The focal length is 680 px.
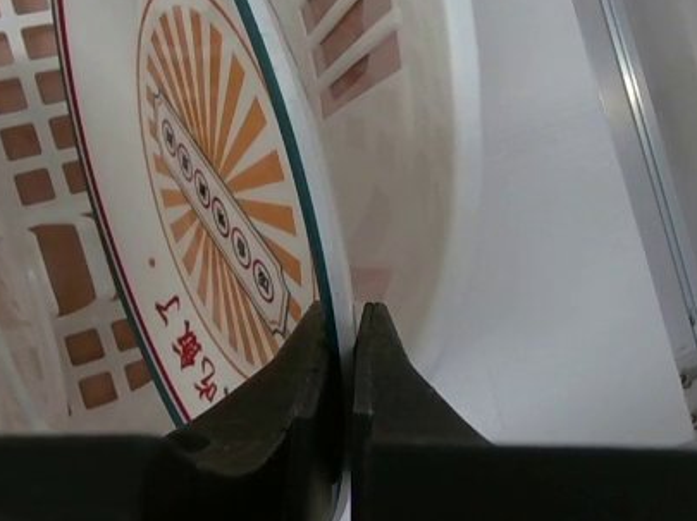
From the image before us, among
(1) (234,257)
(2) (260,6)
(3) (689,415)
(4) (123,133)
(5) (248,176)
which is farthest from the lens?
(3) (689,415)

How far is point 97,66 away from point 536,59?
26.5cm

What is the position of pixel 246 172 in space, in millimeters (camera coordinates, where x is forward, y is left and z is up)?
(174, 26, 23)

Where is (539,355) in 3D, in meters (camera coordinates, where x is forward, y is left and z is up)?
(0.401, -0.114, -0.056)

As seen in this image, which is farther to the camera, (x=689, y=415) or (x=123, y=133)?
(x=689, y=415)

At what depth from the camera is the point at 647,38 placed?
43.9 cm

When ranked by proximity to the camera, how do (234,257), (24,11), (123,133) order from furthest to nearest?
(24,11)
(123,133)
(234,257)

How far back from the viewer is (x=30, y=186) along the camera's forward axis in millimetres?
319

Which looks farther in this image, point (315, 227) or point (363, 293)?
point (363, 293)

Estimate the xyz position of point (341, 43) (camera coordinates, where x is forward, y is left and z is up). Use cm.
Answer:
(29.3, 0.3, 9.5)

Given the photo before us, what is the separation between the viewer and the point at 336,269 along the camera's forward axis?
0.400 feet

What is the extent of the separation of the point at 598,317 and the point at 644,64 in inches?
6.87

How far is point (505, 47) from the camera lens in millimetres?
391

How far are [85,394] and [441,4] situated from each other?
0.244 m

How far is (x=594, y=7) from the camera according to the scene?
42.6 centimetres

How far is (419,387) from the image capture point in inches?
3.76

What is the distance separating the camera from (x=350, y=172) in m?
0.295

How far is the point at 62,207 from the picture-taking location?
0.322 m

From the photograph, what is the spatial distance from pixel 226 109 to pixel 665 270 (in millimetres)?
365

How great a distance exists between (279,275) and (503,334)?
250mm

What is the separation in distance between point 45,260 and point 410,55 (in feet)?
0.650

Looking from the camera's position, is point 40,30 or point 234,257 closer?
point 234,257

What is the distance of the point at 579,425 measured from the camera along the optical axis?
40.9cm
